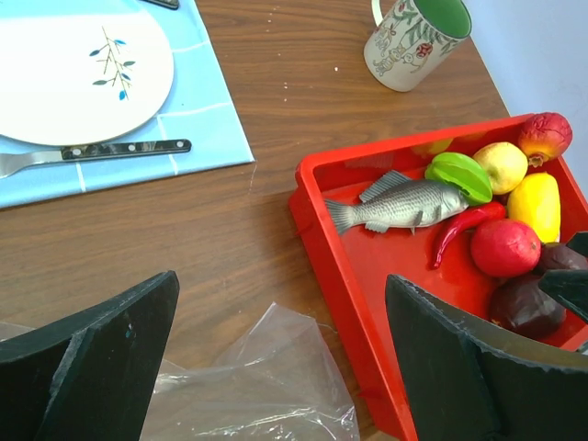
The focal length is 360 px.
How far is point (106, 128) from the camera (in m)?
0.337
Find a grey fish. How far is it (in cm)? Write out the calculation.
Position in the image: (399, 201)
Edges: (384, 175), (406, 227)
Apparent span = √((406 - 384)² + (227 - 175)²) = 56 px
Physical span ≈ 7.2 cm
Depth = focal length · physical span / apparent span = 360 · 7.2 / 56 = 46.3 cm
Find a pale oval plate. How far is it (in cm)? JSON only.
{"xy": [84, 78], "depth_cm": 34.5}
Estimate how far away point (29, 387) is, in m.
0.064
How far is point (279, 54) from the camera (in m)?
0.469
